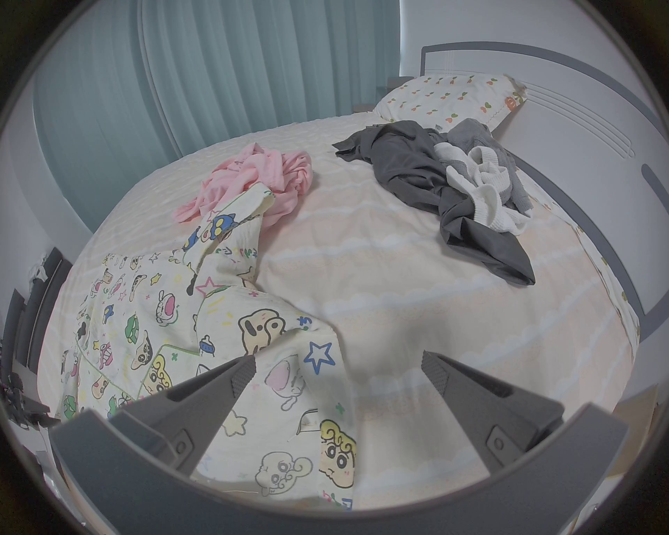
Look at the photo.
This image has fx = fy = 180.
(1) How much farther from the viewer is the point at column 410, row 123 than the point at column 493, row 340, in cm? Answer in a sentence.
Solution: Seen from the camera, the point at column 410, row 123 lies further off than the point at column 493, row 340 by about 15.4 centimeters.
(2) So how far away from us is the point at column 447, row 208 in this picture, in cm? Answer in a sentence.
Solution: From the viewpoint of this photo, the point at column 447, row 208 is 20.7 centimeters away.
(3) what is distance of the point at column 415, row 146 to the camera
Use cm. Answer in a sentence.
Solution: The distance between the camera and the point at column 415, row 146 comes out to 26.2 centimeters.
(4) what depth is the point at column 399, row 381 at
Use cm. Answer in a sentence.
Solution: Looking through the camera, the point at column 399, row 381 is about 12.5 centimeters away.
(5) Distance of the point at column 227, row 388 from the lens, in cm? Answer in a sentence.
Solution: In this image, the depth of the point at column 227, row 388 is roughly 6.1 centimeters.
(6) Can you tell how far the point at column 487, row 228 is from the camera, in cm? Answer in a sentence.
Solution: From the lens, the point at column 487, row 228 is about 15.1 centimeters away.
